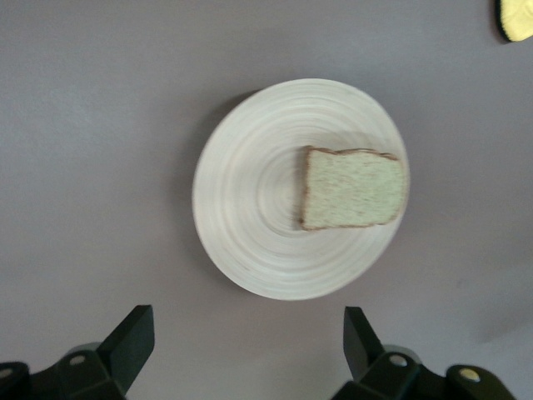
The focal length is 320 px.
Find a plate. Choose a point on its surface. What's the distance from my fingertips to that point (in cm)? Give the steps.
Where the fingertips would meet: pixel (248, 325), depth ≈ 16.4 cm
Plate: pixel (248, 177), depth ≈ 42.0 cm
Forward = object depth - fingertip depth = 42.0 - 16.4 = 25.6 cm
Right of the fingertips ≈ -1.6 cm
Down from the fingertips ≈ -9.7 cm
Distance = √(forward² + right² + down²) = √(25.6² + (-1.6)² + (-9.7)²) = 27.4 cm
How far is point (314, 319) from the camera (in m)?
0.540
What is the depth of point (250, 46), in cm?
39.7
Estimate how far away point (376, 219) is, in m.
0.464
